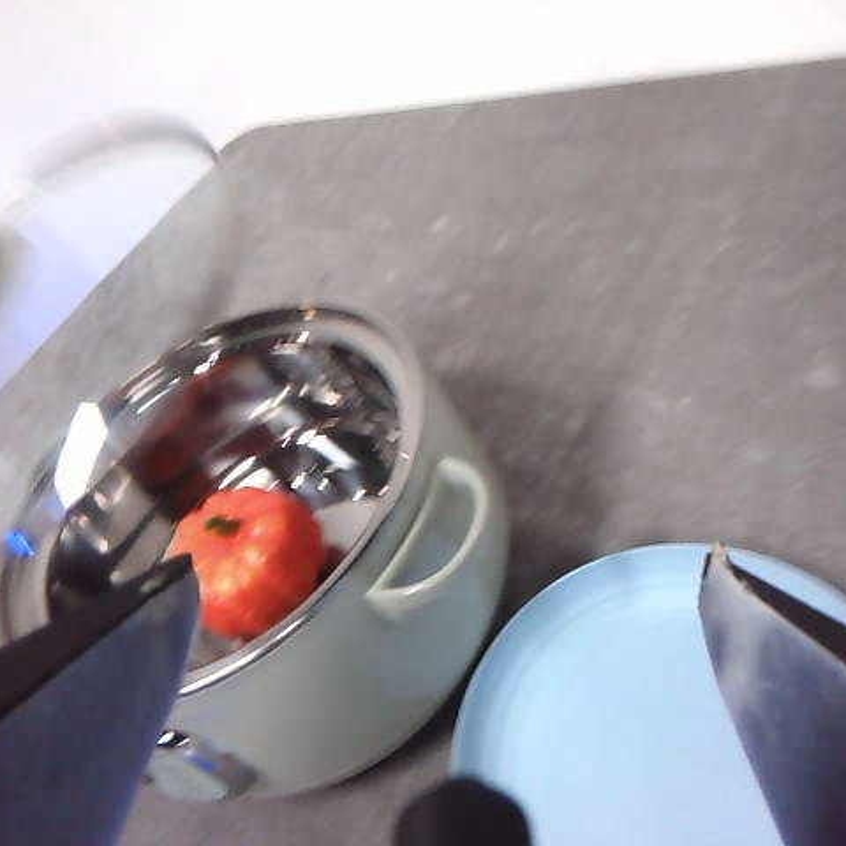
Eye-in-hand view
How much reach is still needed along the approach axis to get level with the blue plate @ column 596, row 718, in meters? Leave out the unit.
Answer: 0.182
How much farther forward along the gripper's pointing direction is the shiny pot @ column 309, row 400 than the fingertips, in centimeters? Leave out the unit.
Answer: 32.2
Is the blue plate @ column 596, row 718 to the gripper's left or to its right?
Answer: right
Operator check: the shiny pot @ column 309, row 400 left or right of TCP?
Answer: left
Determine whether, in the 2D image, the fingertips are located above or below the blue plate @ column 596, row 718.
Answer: above
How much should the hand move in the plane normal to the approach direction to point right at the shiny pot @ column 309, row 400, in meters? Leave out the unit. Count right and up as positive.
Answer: -0.082, -0.085
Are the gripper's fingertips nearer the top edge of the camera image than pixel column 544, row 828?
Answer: yes
